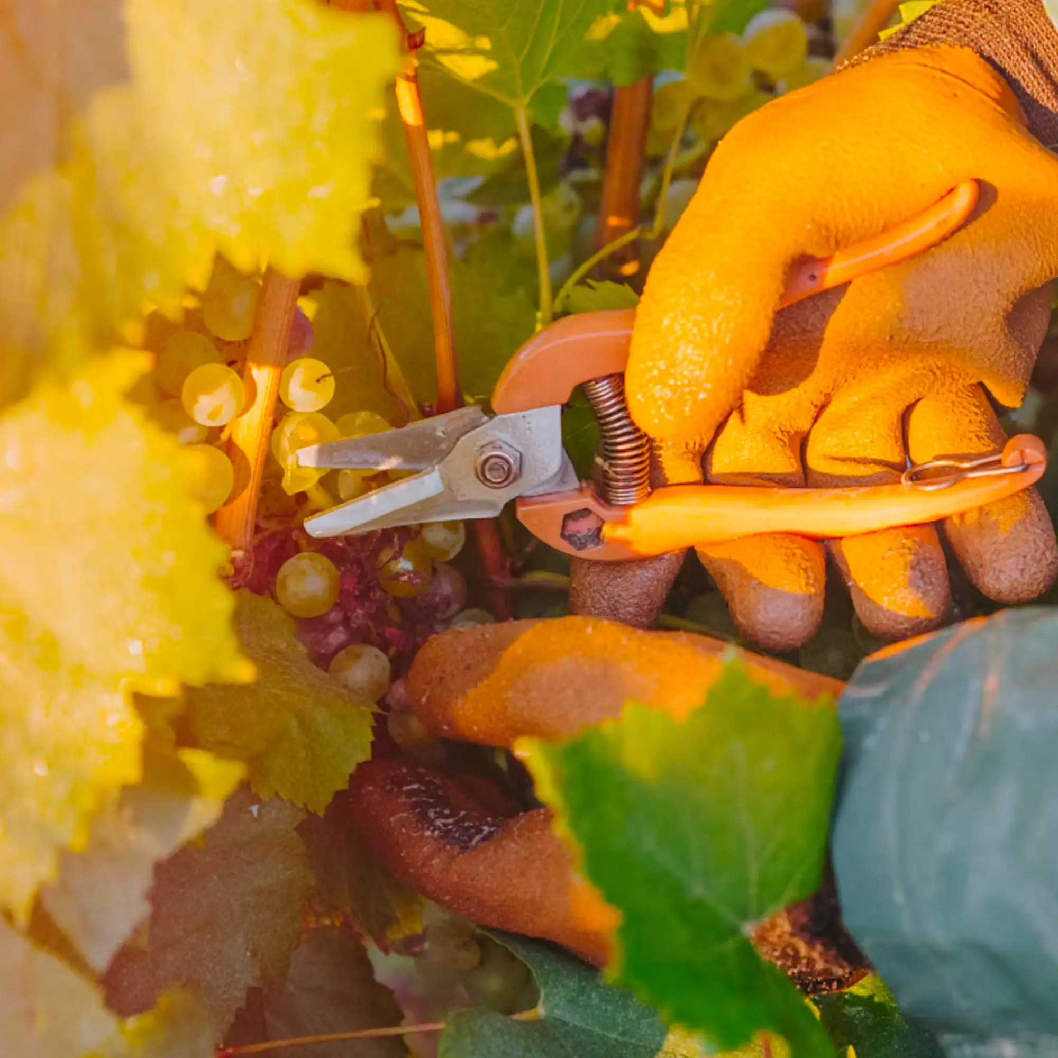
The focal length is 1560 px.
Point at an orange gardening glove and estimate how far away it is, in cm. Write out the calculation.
Pixel: (500, 714)
Edge pixels: (403, 879), (686, 634)
Apparent size = √((686 - 403)² + (879 - 634)²) = 374 px
True size ≈ 9.3 cm
Depth = focal length × true size / apparent size = 1560 × 9.3 / 374 = 38.8 cm
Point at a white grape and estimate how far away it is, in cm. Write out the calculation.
Pixel: (297, 440)
Edge pixels: (288, 494), (309, 411)
Apparent size = √((309 - 288)² + (494 - 411)²) = 86 px
True size ≈ 2.2 cm
Depth = focal length × true size / apparent size = 1560 × 2.2 / 86 = 39.9 cm
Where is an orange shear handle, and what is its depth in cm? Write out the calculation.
Pixel: (720, 501)
Edge pixels: (521, 497), (1033, 438)
Apparent size = √((1033 - 521)² + (497 - 438)²) = 515 px
True size ≈ 12.7 cm
Depth = focal length × true size / apparent size = 1560 × 12.7 / 515 = 38.5 cm
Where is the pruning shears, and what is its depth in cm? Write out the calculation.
Pixel: (621, 481)
Edge pixels: (303, 465), (1033, 439)
Apparent size = √((1033 - 303)² + (465 - 439)²) = 730 px
True size ≈ 18.1 cm
Depth = focal length × true size / apparent size = 1560 × 18.1 / 730 = 38.7 cm
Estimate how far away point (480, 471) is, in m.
0.39
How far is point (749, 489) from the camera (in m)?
0.39
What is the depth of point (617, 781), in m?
0.32
